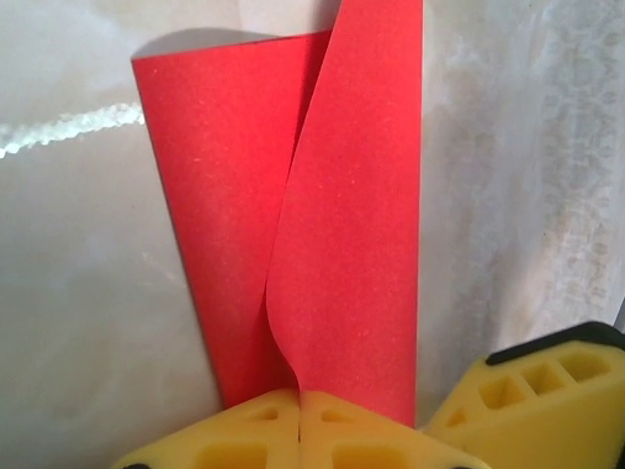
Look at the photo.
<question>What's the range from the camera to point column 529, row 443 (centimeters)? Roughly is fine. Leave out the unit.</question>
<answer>11</answer>
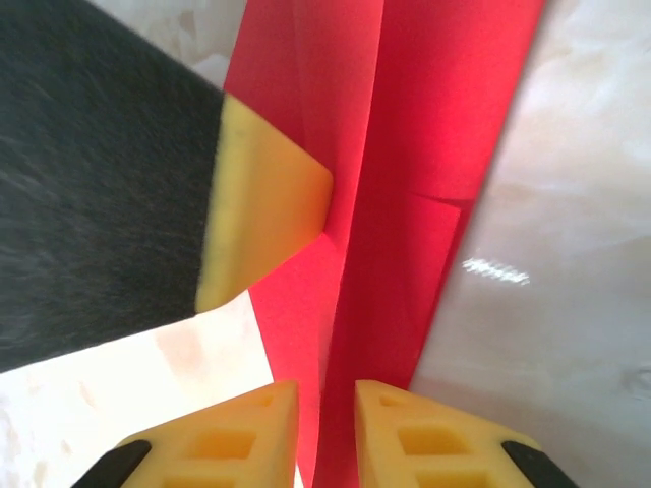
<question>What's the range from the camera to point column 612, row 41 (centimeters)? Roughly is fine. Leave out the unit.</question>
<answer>8</answer>
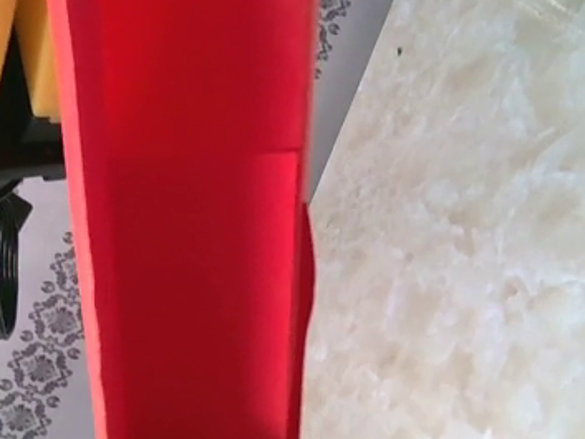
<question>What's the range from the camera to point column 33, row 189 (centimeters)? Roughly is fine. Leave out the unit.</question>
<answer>63</answer>
